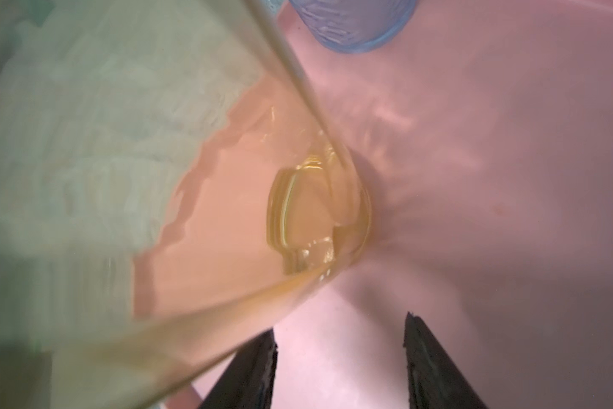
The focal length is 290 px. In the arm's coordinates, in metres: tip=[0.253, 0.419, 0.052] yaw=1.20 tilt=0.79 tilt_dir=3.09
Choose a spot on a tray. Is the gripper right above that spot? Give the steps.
Tray: at (580, 139)
Where the gripper would land: (360, 311)
Error right in the image ≈ 0.098 m
Error up in the image ≈ 0.070 m
Image right, in the arm's axes = (cos(yaw), sin(yaw)) = (cos(1.20), sin(1.20)) = (0.362, 0.932)
Image up, in the arm's axes = (-sin(yaw), cos(yaw)) = (-0.932, 0.362)
Move = error right * image right + error up * image up = 0.098 * (0.362, 0.932) + 0.070 * (-0.932, 0.362) = (-0.030, 0.117) m
Goal = tip + move = (0.253, 0.419) + (-0.030, 0.117) = (0.223, 0.536) m
Length of the move = sqrt((-0.030)^2 + 0.117^2) = 0.121 m
Lined up (within 0.02 m)? 0.121 >= 0.02, so no
